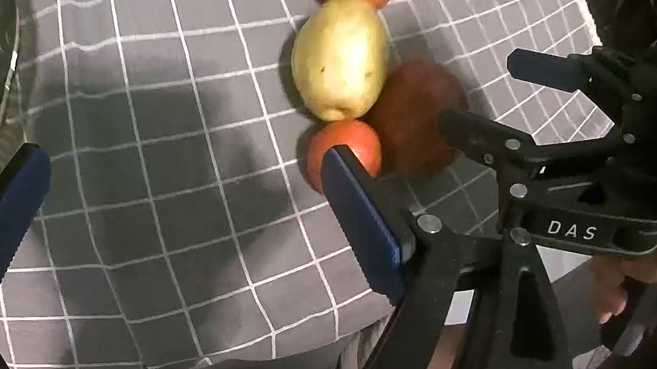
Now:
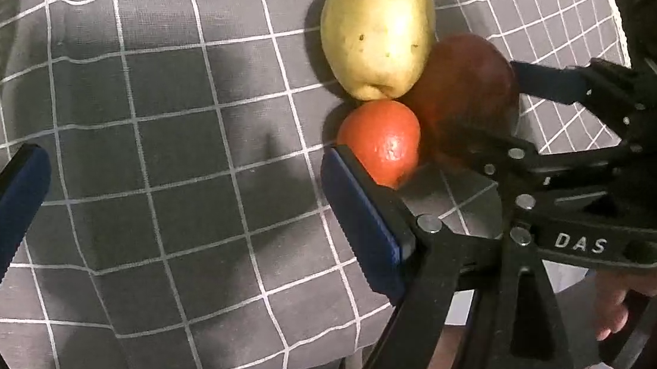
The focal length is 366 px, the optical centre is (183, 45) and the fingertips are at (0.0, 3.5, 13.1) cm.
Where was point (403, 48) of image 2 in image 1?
[358, 77]
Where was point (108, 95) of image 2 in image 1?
[116, 123]
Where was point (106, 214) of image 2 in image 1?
[117, 219]
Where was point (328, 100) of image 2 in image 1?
[300, 122]
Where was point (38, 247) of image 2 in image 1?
[59, 251]
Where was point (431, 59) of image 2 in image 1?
[387, 84]
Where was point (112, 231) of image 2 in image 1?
[122, 233]
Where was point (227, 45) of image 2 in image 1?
[213, 80]
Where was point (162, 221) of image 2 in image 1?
[163, 225]
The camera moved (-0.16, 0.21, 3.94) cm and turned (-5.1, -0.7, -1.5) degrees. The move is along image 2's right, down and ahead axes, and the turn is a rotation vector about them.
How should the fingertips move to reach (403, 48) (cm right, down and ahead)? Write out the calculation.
Match in image 1: (358, 77)
Lens distortion: too large to triangulate
Estimated depth ≈ 14.0 cm
Right of the camera ≈ 9.6 cm
Down from the camera ≈ 0.1 cm
From the fingertips = (right, down, depth) - fingertips = (9.6, 0.1, 14.0) - (0.0, 3.5, 13.1) = (9.6, -3.4, 0.9) cm
Would the fingertips close on that exact spot? no
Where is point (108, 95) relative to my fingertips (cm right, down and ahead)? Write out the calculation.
Match in image 1: (116, 123)
Lens distortion: small
Corrected for the turn = (116, 123) rotated by (5.1, 0.7, 1.5) degrees = (120, 88)
Parallax in x = 120 - 108 = 12 px
Pixels from centre = 120 - 183 = -63 px
Depth = (focal length · move right - pixels from centre · move ahead) / parallax = (366 · (-0.16) - (-63) · 3.94) / 12 = (-58.56 - (-248.22)) / 12 = 189.66 / 12 = 15.8 cm
Right of the camera = (x - centre x) · depth / focal length = (108 - 183) · 15.8 / 366 = -3.2 cm
Down from the camera = (y - centre y) · depth / focal length = (95 - 45) · 15.8 / 366 = 2.2 cm
From the fingertips = (right, down, depth) - fingertips = (-3.2, 2.2, 15.8) - (0.0, 3.5, 13.1) = (-3.2, -1.3, 2.7) cm
Would the fingertips close on that exact spot? no
